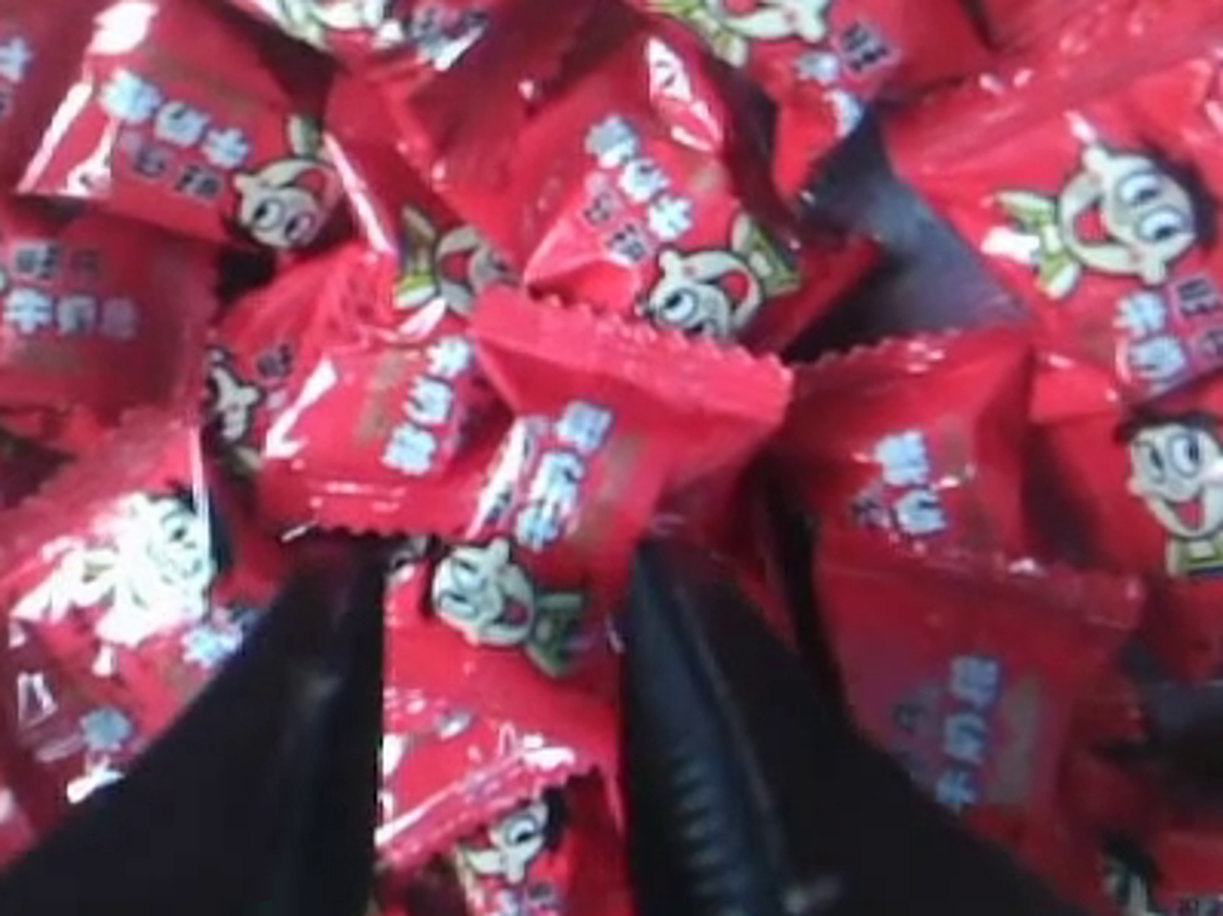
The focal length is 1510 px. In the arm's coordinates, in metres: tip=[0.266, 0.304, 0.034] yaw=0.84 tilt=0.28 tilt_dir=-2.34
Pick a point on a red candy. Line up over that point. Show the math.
Red candy: at (1114, 188)
Where the gripper would land: (549, 560)
Offset right in the picture ≈ 0.044 m
Offset up in the picture ≈ 0.034 m
Picture right, in the arm's axes = (cos(yaw), sin(yaw)) = (cos(0.84), sin(0.84)) = (0.667, 0.745)
Picture up, in the arm's axes = (-sin(yaw), cos(yaw)) = (-0.745, 0.667)
Move = offset right * picture right + offset up * picture up = 0.044 * (0.667, 0.745) + 0.034 * (-0.745, 0.667) = (0.004, 0.055) m
Target = tip + move = (0.266, 0.304) + (0.004, 0.055) = (0.270, 0.359) m
Distance to move = sqrt(0.004^2 + 0.055^2) = 0.055 m
Lined up already (within 0.02 m)? 0.055 >= 0.02, so no
